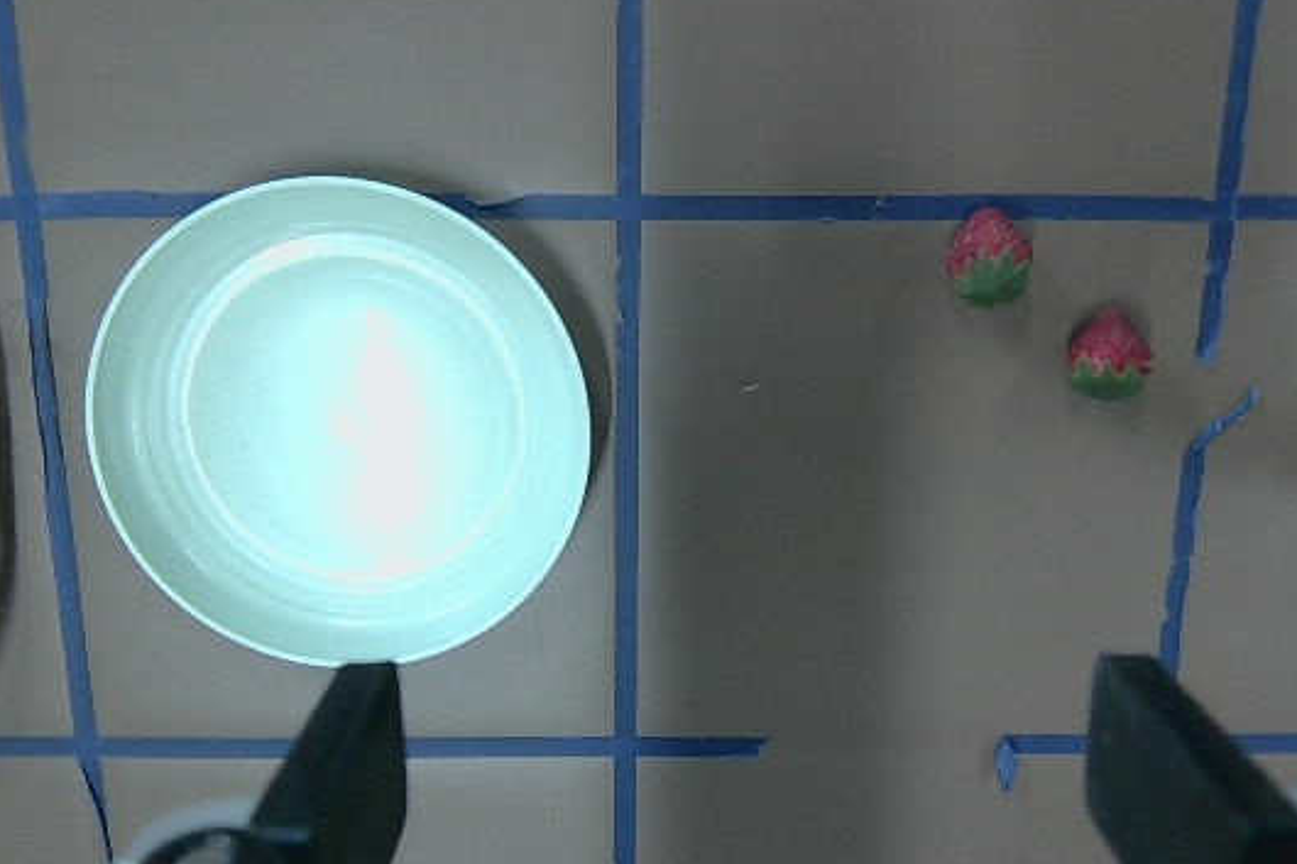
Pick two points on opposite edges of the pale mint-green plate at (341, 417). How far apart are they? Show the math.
Actual size: about 19.5 cm
Opposite edges: (84, 422), (590, 422)
Size in pixels = 590 - 84 = 506 px
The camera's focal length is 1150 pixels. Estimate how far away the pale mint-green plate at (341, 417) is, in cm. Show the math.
Depth = focal length * actual size / size in pixels = 1150 * 19.5 / 506 = 44.3 cm
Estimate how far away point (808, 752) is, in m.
0.507
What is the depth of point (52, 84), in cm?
43.7
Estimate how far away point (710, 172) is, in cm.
44.8
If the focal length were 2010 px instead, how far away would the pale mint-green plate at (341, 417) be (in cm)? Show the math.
Depth = focal length * actual size / size in pixels = 2010 * 19.5 / 506 = 77.5 cm
